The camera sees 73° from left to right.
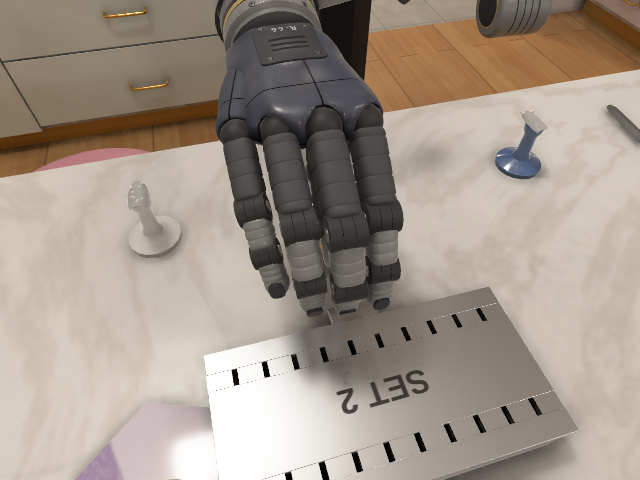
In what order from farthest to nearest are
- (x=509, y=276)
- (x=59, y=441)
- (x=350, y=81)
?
1. (x=509, y=276)
2. (x=59, y=441)
3. (x=350, y=81)

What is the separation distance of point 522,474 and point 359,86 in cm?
22.2

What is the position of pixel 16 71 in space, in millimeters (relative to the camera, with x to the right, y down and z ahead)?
(-951, -528, 1354)

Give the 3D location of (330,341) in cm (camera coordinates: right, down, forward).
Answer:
(0.6, 5.9, 25.1)

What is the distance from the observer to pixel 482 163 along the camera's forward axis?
395mm

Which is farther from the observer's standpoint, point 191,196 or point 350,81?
point 191,196

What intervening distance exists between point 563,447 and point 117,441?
250 mm

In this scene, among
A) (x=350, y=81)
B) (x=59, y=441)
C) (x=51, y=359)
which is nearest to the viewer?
(x=350, y=81)

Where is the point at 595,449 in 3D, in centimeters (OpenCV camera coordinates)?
(15.5, 11.8, 24.4)

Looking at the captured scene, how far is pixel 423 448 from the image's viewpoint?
239 millimetres

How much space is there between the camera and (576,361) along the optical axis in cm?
27.6

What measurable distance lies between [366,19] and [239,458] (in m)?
0.99

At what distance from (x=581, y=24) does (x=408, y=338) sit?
8.714 ft

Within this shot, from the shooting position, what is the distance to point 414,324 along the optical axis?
0.852ft

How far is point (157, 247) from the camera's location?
32.5cm

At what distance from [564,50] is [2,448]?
2.50m

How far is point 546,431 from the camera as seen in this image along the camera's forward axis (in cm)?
22.3

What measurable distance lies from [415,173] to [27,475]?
343 mm

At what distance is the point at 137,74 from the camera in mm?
1463

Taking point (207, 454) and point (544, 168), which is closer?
point (207, 454)

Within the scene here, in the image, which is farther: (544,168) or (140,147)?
(140,147)

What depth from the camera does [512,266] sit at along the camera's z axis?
32.3 cm

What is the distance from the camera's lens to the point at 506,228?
34.6 cm
